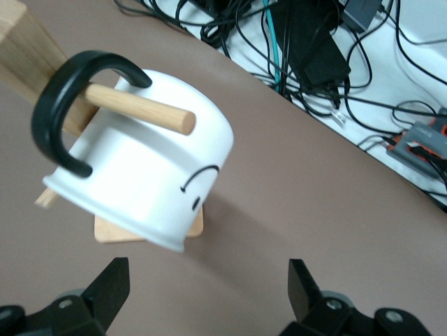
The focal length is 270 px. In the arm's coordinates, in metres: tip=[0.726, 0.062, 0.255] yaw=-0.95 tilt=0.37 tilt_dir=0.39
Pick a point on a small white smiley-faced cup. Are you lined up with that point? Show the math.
Small white smiley-faced cup: at (150, 185)
Where the gripper would land: (206, 257)
Gap right in the image ~ -0.032 m
Gap up in the image ~ 0.048 m
Image right, in the arm's axes = (cos(yaw), sin(yaw)) = (cos(-0.95), sin(-0.95)) = (0.582, -0.813)
Image up, in the arm's axes = (-sin(yaw), cos(yaw)) = (0.813, 0.582)
Move = gap right * image right + gap up * image up = -0.032 * (0.582, -0.813) + 0.048 * (0.813, 0.582) = (0.020, 0.054) m
Goal = tip + move = (0.726, 0.062) + (0.020, 0.054) = (0.746, 0.116) m
Length of the move = sqrt(0.020**2 + 0.054**2) = 0.058 m
Lined up (within 0.02 m)? 0.058 >= 0.02, so no
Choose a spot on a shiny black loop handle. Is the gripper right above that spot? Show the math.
Shiny black loop handle: at (59, 113)
Where the gripper would land: (206, 257)
Gap right in the image ~ -0.065 m
Gap up in the image ~ 0.072 m
Image right, in the arm's axes = (cos(yaw), sin(yaw)) = (cos(-0.95), sin(-0.95)) = (0.582, -0.813)
Image up, in the arm's axes = (-sin(yaw), cos(yaw)) = (0.813, 0.582)
Move = gap right * image right + gap up * image up = -0.065 * (0.582, -0.813) + 0.072 * (0.813, 0.582) = (0.021, 0.095) m
Goal = tip + move = (0.726, 0.062) + (0.021, 0.095) = (0.747, 0.157) m
Length of the move = sqrt(0.021**2 + 0.095**2) = 0.097 m
Lined up (within 0.02 m)? 0.097 >= 0.02, so no
